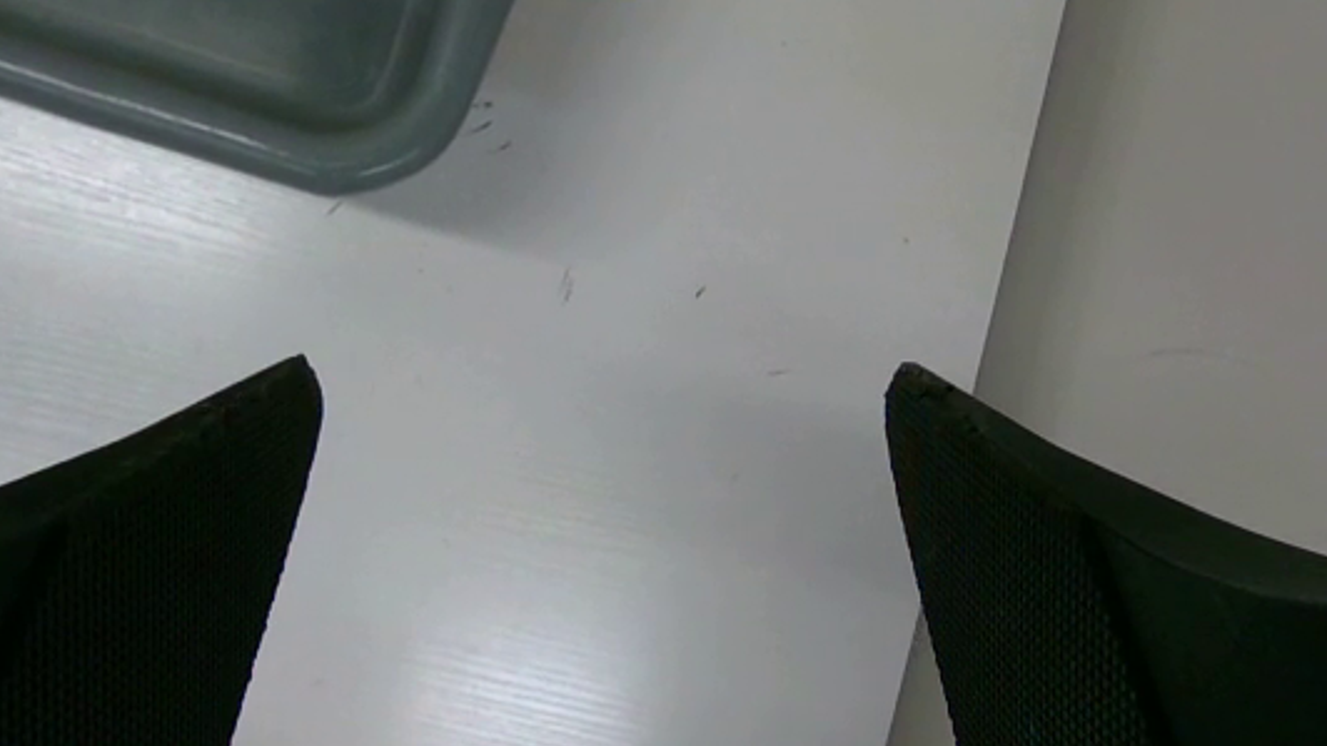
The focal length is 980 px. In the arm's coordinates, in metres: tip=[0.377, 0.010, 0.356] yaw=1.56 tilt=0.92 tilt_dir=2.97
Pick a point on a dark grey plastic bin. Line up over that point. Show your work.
Dark grey plastic bin: pixel (280, 11)
Going straight down, the gripper lands at: (491, 313)
Gap right in the image: about -0.101 m
Gap up in the image: about 0.141 m
Image right, in the arm's axes = (cos(yaw), sin(yaw)) = (cos(1.56), sin(1.56)) = (0.011, 1.000)
Image up, in the arm's axes = (-sin(yaw), cos(yaw)) = (-1.000, 0.011)
Move = gap right * image right + gap up * image up = -0.101 * (0.011, 1.000) + 0.141 * (-1.000, 0.011) = (-0.142, -0.099) m
Target = tip + move = (0.377, 0.010) + (-0.142, -0.099) = (0.235, -0.089) m
Length of the move = sqrt((-0.142)^2 + (-0.099)^2) = 0.173 m
Lined up before the move (within 0.02 m)? 0.173 >= 0.02, so no
